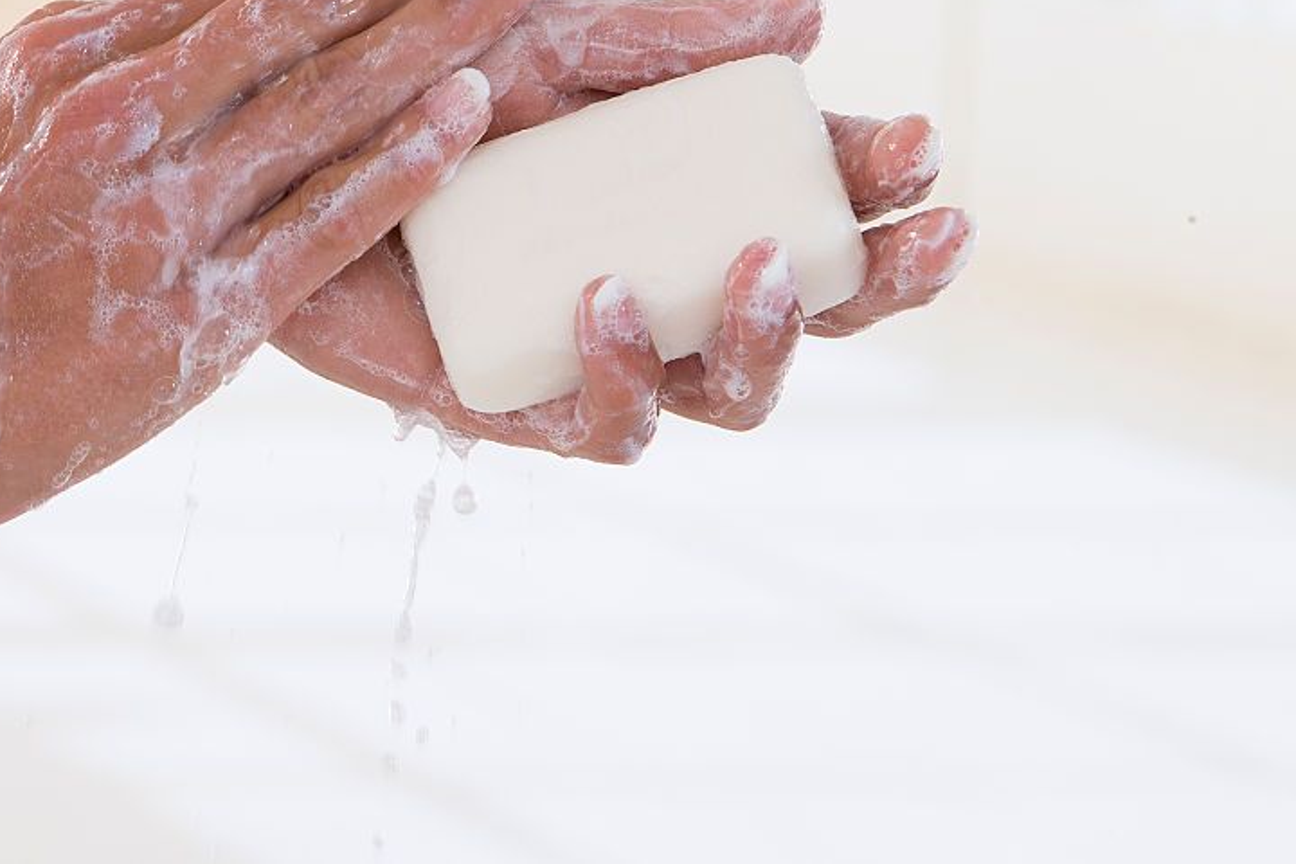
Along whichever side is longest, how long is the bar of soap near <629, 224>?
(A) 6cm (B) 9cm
(B)
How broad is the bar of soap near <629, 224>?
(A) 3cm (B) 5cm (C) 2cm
(B)
